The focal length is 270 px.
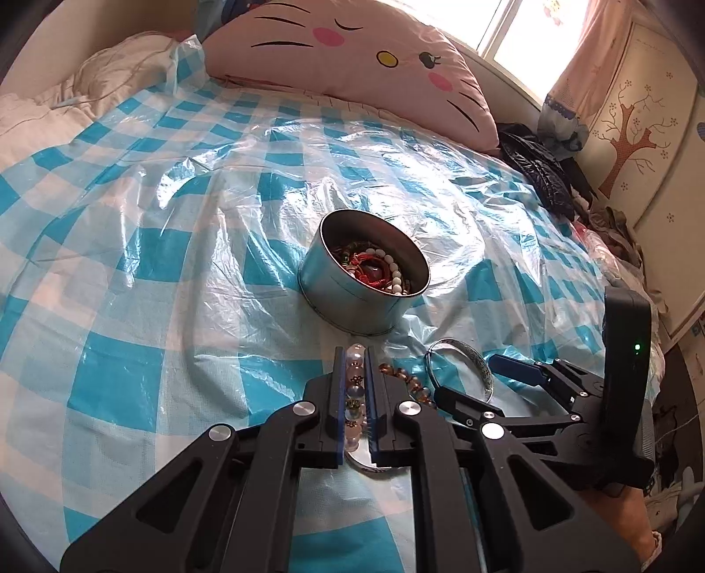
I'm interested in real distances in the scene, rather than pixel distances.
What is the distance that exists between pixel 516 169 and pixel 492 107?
40.8 cm

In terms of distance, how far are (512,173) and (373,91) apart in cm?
55.0

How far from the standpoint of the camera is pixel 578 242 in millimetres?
705

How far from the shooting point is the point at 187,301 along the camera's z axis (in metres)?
0.16

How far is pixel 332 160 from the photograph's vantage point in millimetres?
407

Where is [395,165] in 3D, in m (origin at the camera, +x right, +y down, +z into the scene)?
(0.086, -0.234, 0.483)

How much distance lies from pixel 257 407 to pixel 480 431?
10.4cm

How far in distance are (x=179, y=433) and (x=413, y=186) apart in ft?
1.50

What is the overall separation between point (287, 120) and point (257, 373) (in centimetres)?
56.0

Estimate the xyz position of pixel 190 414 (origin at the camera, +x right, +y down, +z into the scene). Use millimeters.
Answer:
(-84, 67, 113)

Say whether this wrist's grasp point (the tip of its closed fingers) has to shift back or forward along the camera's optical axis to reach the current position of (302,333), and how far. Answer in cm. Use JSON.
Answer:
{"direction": "forward", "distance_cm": 5.1}

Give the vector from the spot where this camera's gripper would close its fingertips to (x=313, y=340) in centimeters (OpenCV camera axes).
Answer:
(-2.5, 0.2, 5.2)

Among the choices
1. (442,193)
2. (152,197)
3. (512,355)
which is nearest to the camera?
(152,197)

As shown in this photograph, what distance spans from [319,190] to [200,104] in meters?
0.42

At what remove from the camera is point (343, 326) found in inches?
7.88

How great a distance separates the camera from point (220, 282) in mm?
176

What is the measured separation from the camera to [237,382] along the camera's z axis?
0.424ft

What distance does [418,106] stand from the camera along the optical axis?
71.6 centimetres

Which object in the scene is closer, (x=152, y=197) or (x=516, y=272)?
(x=152, y=197)

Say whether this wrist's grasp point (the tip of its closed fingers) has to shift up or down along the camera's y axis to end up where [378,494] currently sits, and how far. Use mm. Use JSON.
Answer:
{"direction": "down", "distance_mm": 69}

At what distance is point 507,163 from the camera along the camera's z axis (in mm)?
838

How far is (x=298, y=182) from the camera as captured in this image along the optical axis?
29.9cm

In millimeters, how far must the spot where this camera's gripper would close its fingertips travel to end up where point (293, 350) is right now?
56

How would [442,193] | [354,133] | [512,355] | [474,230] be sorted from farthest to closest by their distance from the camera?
1. [354,133]
2. [442,193]
3. [474,230]
4. [512,355]

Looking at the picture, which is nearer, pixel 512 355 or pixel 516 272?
pixel 512 355

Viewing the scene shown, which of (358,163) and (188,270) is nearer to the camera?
(188,270)

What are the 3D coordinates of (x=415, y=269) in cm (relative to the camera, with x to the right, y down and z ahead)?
(5.8, -1.6, 23.7)
